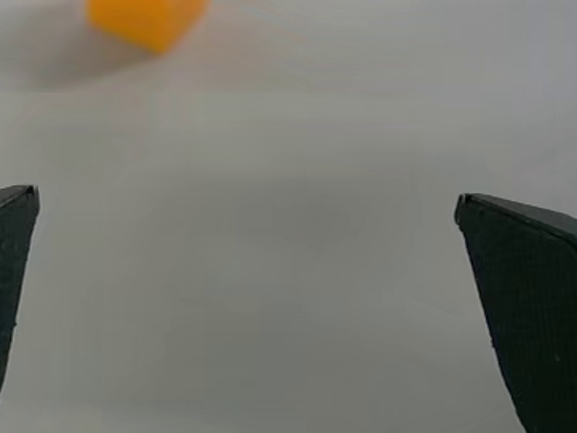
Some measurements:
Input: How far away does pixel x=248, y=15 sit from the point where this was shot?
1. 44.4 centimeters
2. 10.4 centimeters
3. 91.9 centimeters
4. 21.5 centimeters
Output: 4
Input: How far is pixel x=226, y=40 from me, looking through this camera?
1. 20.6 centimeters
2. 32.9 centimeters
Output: 1
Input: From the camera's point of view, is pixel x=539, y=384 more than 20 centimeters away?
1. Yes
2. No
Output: 2
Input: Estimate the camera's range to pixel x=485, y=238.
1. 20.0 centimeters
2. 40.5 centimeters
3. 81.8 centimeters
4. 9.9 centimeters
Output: 4
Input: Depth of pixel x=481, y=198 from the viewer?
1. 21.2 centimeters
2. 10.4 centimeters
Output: 2
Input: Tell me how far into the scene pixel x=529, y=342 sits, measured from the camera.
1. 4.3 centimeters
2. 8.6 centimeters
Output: 2
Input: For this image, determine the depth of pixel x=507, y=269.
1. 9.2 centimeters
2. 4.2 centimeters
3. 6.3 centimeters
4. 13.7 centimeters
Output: 1
